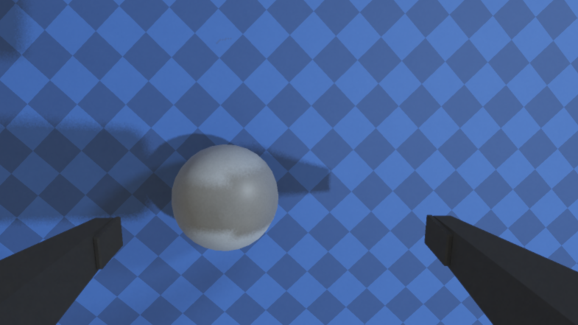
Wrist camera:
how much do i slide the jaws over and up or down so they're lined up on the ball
left 0.7 inches and up 0.4 inches
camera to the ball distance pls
approx. 5.2 inches
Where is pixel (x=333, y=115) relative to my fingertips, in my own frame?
right 1.1 inches, up 1.3 inches and forward 2.0 inches
